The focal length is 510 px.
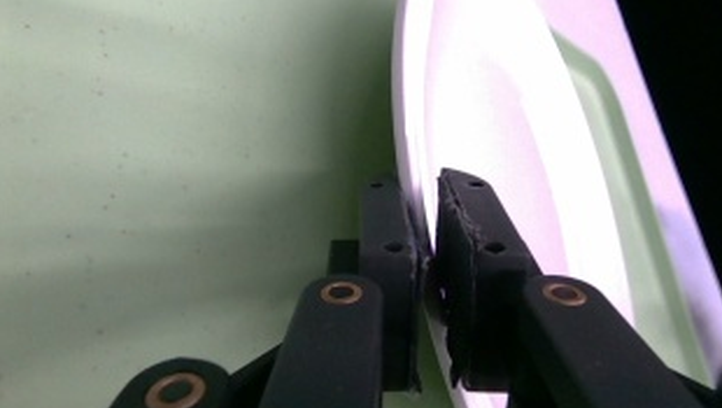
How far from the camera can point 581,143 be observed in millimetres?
250

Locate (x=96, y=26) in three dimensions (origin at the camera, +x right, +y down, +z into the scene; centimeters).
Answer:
(-5.5, -3.7, 10.4)

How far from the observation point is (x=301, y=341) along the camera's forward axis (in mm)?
61

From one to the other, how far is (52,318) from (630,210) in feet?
1.141

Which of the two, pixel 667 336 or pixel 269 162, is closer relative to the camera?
pixel 269 162

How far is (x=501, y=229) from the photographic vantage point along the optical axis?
84mm

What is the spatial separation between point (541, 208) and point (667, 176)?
1.049 ft

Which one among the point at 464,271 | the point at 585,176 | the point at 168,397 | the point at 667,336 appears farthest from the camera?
the point at 667,336

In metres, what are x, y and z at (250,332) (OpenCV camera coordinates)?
(-0.025, 0.029, 0.116)

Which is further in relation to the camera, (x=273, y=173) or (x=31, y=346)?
(x=273, y=173)

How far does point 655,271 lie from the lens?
0.336m

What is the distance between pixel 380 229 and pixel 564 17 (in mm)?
367

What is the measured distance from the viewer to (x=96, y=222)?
96 mm

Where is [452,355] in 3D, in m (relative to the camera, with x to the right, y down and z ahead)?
(0.016, 0.026, 0.087)

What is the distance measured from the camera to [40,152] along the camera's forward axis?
9.1 cm

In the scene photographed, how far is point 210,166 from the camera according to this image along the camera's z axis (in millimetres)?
117

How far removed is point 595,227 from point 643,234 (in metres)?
0.122

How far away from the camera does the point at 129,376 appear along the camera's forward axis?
0.095 meters

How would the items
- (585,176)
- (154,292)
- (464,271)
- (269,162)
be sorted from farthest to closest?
(585,176), (269,162), (154,292), (464,271)

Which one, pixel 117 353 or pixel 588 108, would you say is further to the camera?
pixel 588 108

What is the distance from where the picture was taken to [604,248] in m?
0.247
